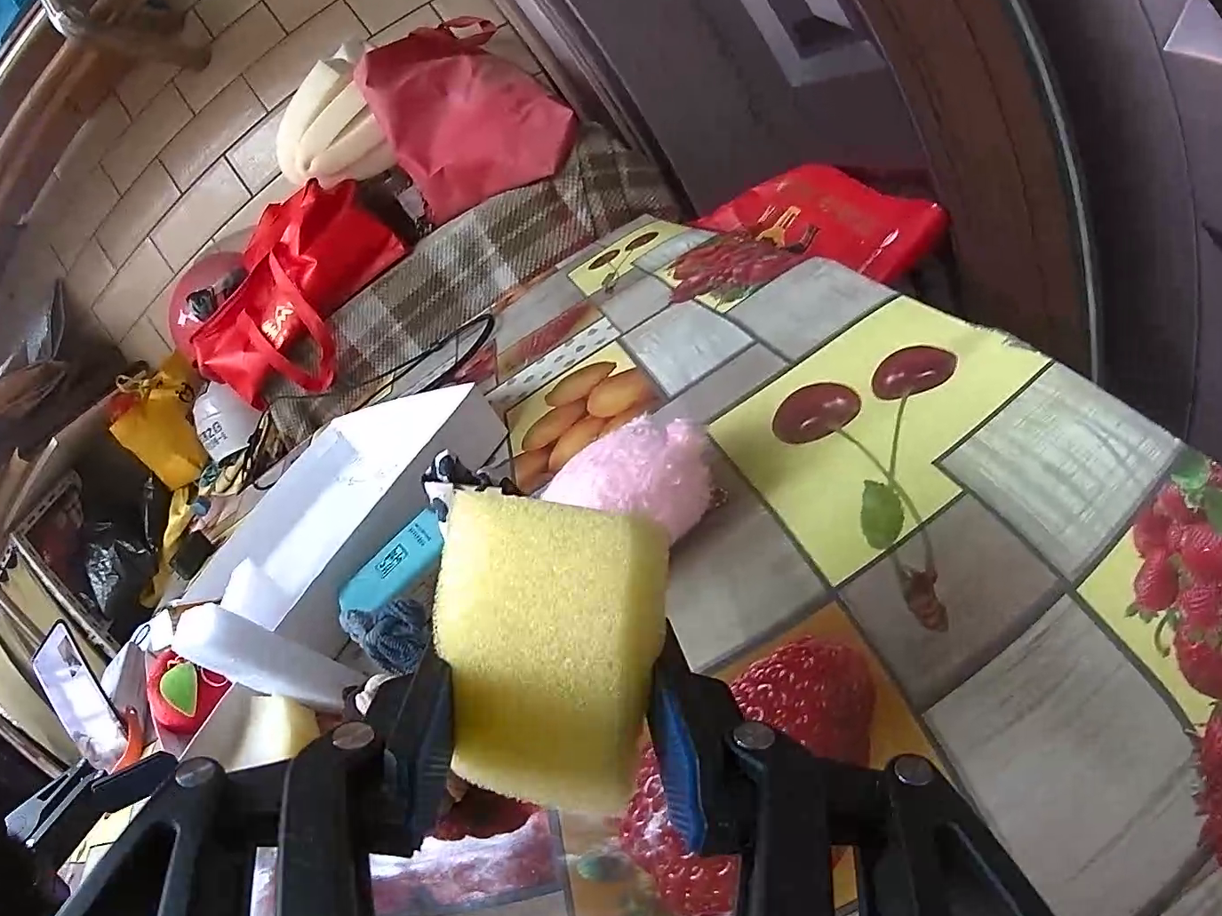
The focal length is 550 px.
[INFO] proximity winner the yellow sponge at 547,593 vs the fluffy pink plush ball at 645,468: The yellow sponge.
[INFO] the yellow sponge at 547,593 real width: 0.041 m.
